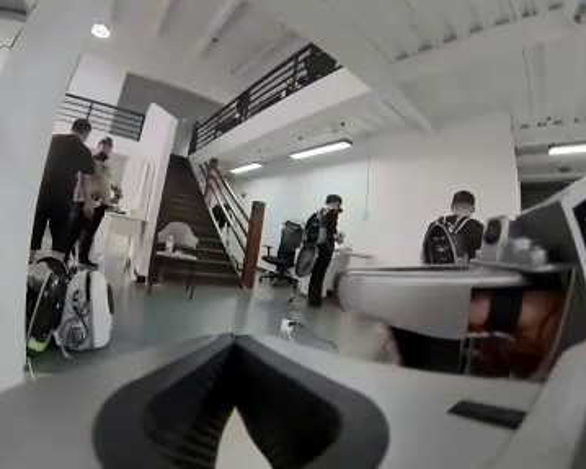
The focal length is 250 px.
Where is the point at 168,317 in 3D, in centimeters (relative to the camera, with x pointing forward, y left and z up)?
(158.2, 86.4, -62.8)

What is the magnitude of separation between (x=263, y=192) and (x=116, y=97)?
4.131m

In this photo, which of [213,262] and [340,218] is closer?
[213,262]

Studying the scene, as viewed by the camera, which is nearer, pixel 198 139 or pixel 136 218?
pixel 136 218

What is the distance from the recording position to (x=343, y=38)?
5.064 feet

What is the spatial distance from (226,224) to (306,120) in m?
2.035

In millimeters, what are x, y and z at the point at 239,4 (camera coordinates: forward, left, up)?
(3518, 739, 4419)

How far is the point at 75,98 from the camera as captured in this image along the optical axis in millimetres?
3525

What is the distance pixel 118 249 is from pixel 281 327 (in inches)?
95.36

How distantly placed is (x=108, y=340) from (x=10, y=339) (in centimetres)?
58.2

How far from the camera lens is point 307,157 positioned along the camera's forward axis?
4246 millimetres

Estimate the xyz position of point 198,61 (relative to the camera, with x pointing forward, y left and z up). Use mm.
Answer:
(5156, 2231, 4550)

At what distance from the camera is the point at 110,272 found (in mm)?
2197

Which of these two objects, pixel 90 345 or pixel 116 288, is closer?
pixel 90 345

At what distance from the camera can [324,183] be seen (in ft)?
12.924

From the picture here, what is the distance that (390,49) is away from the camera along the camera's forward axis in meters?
1.765

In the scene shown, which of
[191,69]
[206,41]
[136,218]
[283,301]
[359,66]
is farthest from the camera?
[191,69]

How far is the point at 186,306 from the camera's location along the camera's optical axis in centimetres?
192.0

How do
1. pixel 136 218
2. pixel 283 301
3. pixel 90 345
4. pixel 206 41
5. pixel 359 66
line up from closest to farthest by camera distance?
pixel 90 345 < pixel 359 66 < pixel 136 218 < pixel 283 301 < pixel 206 41

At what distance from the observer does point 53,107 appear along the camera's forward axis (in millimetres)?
536

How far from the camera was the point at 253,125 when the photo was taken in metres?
3.567

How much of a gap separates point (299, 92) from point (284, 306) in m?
2.563

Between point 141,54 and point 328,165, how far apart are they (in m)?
5.182
